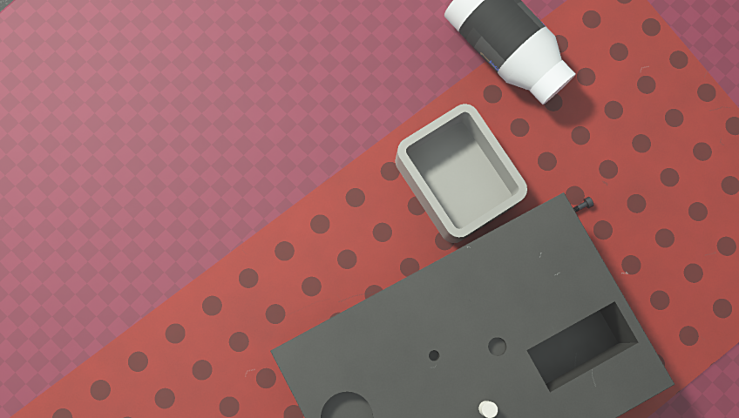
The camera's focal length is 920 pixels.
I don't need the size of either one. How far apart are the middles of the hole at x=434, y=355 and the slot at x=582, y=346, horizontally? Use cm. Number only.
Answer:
9
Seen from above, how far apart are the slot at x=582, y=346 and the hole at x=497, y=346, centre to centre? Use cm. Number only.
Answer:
5
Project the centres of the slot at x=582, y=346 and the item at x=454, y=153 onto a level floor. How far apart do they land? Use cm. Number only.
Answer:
14
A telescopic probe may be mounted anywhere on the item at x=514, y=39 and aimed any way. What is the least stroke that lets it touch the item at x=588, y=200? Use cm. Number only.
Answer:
7
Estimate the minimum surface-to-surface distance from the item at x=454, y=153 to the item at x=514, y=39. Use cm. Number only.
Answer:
3
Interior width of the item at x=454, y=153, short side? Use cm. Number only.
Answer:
5
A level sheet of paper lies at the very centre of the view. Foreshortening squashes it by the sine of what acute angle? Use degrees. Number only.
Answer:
81
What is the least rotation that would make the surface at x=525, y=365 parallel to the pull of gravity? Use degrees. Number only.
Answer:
90
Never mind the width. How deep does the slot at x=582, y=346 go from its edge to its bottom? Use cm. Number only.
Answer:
4
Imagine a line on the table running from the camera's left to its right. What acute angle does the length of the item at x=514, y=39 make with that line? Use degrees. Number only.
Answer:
48
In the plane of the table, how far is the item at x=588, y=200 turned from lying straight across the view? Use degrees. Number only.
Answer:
28
